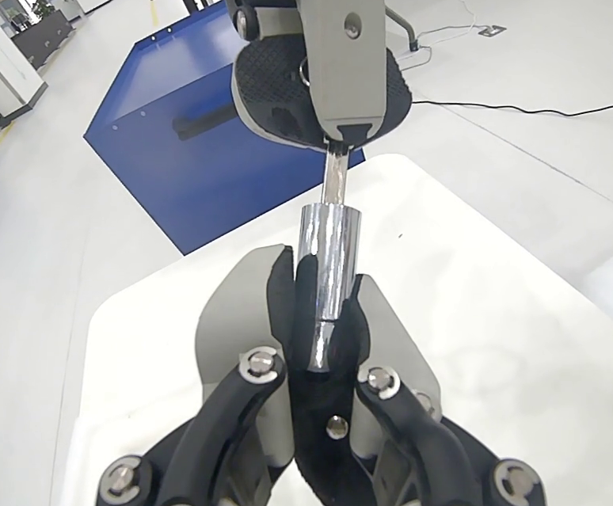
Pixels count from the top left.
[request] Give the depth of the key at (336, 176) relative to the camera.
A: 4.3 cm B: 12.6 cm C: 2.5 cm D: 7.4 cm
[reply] B
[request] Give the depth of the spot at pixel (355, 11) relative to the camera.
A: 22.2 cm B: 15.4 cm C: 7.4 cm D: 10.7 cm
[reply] D
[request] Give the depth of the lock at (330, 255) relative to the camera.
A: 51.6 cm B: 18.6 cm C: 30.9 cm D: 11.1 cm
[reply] D
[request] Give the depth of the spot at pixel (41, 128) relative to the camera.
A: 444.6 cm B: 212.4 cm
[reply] A
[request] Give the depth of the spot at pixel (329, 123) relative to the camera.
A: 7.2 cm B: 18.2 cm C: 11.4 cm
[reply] C
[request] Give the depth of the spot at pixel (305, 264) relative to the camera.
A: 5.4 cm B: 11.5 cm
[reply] B
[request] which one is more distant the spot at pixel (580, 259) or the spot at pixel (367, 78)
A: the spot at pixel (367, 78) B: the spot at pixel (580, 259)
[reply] B
